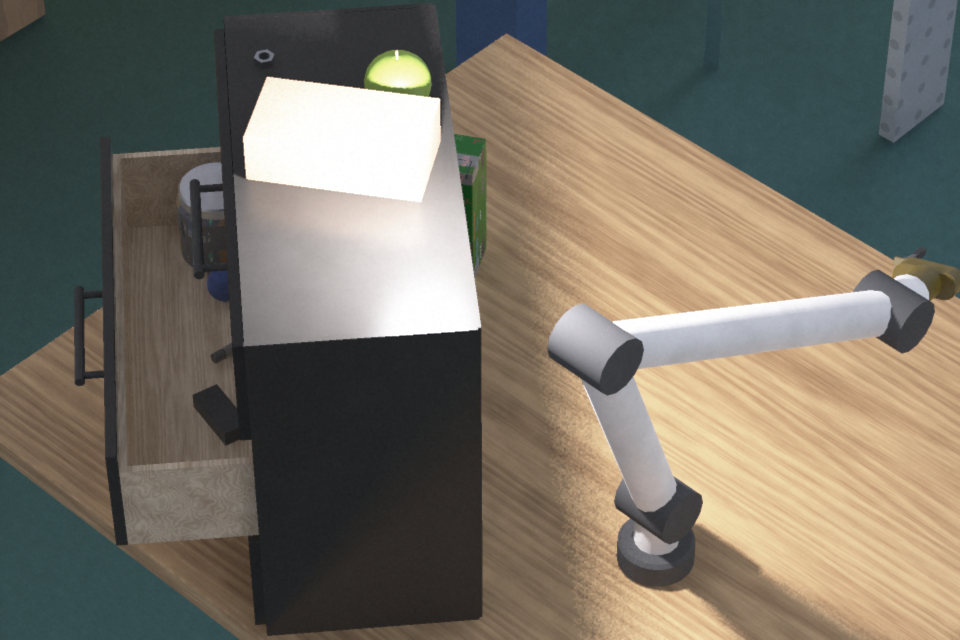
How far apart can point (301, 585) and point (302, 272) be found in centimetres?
36.6

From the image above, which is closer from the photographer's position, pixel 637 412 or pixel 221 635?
pixel 637 412

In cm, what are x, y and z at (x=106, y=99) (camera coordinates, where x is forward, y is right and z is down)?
(528.0, -63.8, -37.7)

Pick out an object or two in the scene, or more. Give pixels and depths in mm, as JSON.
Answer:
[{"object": "box", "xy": [342, 139], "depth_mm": 3085}, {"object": "block", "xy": [218, 413], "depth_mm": 3256}]

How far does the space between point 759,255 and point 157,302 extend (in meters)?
0.741

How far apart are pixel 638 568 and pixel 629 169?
672 mm

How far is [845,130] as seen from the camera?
521.4 centimetres

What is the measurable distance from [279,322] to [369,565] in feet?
1.111

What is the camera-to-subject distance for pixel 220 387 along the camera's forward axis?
3.309 metres

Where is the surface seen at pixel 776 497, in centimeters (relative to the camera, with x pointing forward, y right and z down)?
(339.4, 32.5, 19.5)

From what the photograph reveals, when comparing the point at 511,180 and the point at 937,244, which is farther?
the point at 937,244

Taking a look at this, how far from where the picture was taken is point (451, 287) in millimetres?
3015

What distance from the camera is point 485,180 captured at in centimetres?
360.7

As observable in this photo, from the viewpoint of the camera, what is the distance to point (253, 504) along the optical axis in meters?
3.129

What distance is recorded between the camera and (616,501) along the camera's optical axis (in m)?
3.264

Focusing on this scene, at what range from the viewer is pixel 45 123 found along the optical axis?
5235 mm

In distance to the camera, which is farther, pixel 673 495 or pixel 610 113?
pixel 610 113

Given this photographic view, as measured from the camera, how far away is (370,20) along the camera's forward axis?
3313 millimetres
